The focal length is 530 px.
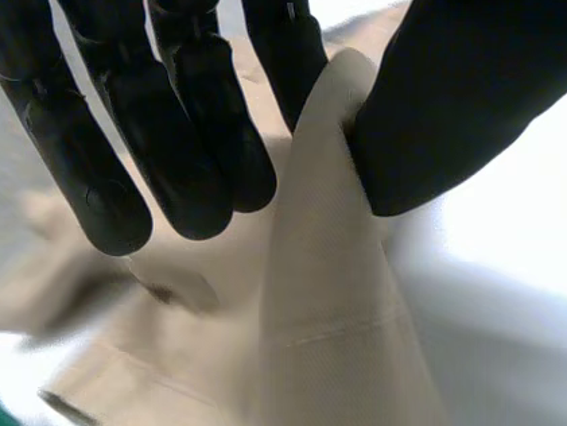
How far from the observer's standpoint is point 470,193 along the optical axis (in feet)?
0.71

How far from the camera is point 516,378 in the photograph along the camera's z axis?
0.498ft

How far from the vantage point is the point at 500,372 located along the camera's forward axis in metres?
0.15

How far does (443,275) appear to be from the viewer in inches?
7.58

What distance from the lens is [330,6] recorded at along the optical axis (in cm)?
59.9

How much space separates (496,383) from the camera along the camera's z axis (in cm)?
15.4

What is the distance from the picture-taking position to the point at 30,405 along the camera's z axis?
335mm

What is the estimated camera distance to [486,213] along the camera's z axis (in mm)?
203

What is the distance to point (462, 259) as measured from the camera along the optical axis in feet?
0.63
